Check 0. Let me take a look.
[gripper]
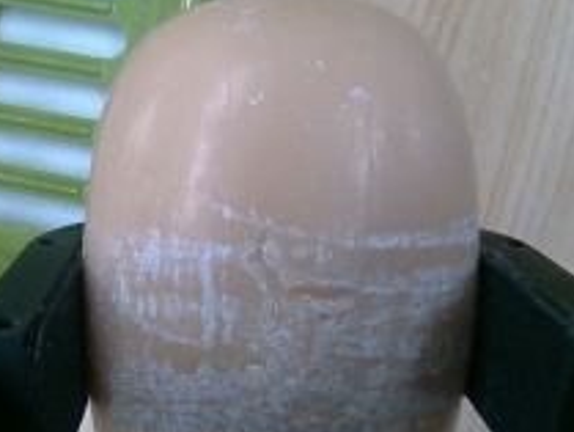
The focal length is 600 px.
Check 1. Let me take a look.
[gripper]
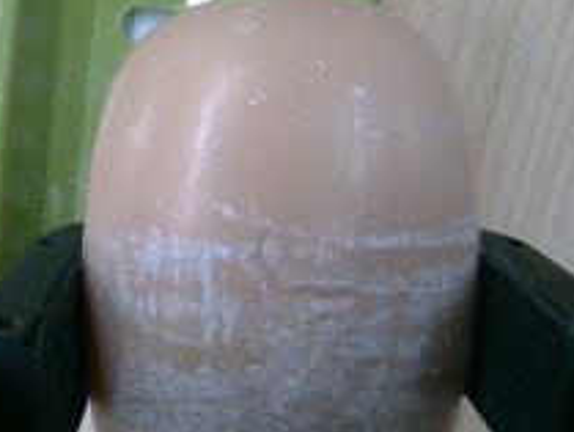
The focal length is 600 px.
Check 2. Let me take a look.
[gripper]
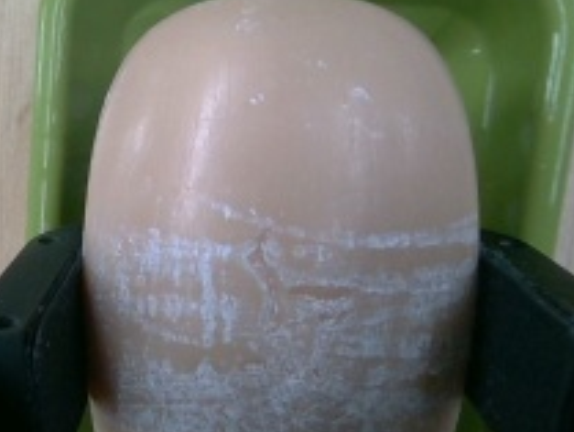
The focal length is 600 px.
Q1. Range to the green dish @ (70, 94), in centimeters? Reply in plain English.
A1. Roughly 10.4 centimetres.

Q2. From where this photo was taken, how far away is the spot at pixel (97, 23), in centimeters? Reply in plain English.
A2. The spot at pixel (97, 23) sits about 10.6 centimetres away.

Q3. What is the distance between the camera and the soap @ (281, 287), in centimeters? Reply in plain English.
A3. Close to 6.6 centimetres.

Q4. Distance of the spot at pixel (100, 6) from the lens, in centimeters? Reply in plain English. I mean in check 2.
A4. Close to 10.5 centimetres.

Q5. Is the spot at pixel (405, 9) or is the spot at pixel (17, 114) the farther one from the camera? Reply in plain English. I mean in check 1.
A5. Looks like the spot at pixel (405, 9).

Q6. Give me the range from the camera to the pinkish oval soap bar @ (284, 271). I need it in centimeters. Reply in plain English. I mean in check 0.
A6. Maybe 6.6 centimetres.

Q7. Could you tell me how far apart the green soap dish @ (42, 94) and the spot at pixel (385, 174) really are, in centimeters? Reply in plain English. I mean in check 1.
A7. I'd say 11.7 centimetres.

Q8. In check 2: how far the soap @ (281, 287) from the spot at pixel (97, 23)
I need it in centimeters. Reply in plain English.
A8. ~6.7 centimetres

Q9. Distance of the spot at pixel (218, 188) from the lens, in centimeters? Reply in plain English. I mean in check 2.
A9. I'd estimate 6.5 centimetres.

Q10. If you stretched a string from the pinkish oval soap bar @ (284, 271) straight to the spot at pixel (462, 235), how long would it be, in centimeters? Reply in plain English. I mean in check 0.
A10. It's about 2.4 centimetres.

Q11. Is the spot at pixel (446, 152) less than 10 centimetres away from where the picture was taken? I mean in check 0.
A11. Yep.

